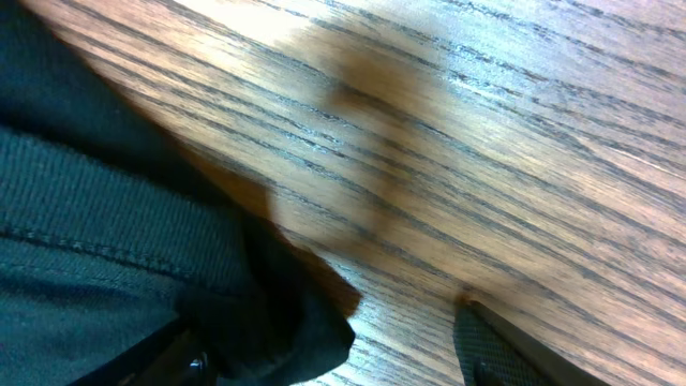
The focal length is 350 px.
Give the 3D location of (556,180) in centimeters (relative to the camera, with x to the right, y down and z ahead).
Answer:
(5.4, -0.3, 8.6)

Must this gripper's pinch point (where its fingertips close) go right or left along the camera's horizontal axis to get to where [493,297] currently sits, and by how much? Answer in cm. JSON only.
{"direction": "right", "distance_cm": 4.2}

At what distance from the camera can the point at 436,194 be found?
0.090 meters

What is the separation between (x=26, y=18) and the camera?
0.088m

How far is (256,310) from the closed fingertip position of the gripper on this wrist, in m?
0.025

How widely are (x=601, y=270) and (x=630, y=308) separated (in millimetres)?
14

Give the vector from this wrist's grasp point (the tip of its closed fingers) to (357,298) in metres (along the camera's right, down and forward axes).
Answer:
(0.005, -0.004, 0.005)

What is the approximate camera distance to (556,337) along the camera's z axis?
96mm

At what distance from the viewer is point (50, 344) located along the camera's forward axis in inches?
4.48

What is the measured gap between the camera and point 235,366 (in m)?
0.101

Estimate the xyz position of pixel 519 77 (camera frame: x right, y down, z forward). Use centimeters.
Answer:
(4.2, -2.7, 8.1)

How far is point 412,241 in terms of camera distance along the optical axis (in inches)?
3.68

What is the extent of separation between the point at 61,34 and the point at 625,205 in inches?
5.92

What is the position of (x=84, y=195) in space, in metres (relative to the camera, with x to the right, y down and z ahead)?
(-0.072, 0.001, 0.097)

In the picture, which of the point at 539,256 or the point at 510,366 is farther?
the point at 539,256

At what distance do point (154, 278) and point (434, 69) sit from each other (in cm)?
9.3

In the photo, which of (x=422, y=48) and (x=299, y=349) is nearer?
(x=422, y=48)

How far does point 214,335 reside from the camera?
0.088 m

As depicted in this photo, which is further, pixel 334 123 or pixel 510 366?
pixel 334 123

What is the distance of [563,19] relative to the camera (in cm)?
7.7

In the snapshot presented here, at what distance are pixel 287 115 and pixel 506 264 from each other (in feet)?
0.228

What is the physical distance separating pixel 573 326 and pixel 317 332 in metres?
0.071

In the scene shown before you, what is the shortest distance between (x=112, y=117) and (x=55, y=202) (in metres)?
0.029

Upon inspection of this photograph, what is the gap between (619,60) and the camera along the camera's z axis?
7.8 centimetres
